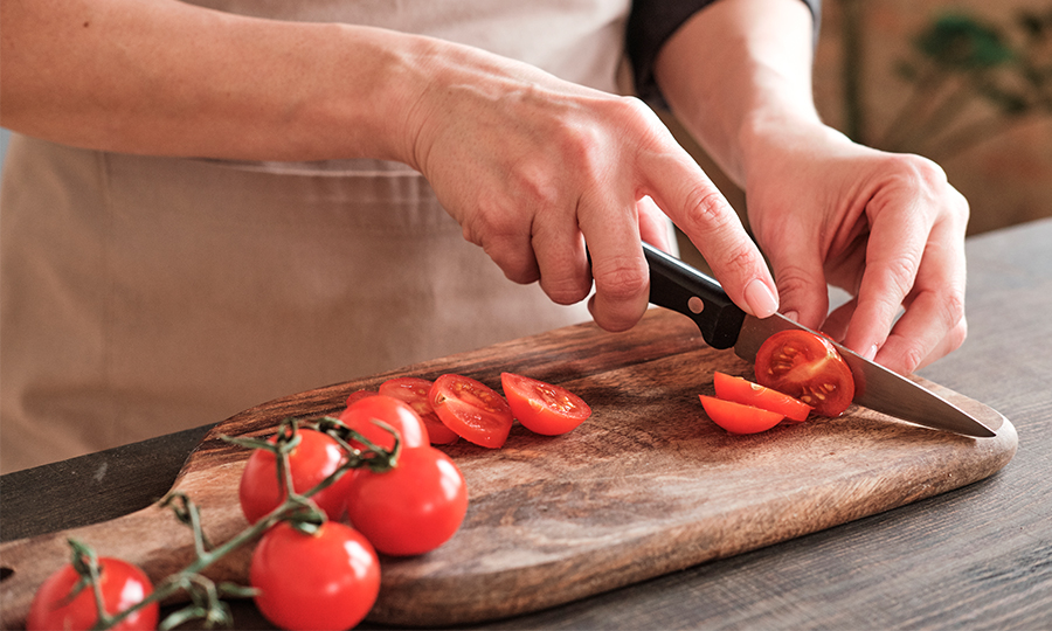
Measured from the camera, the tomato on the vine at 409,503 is 413 millimeters away.
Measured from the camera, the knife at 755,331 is 554 millimeters away.
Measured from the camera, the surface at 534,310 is 668 millimeters away.
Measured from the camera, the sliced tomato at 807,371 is 528 millimeters away.
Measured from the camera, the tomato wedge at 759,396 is 511 millimeters away.
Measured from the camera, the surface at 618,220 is 520 millimeters away.
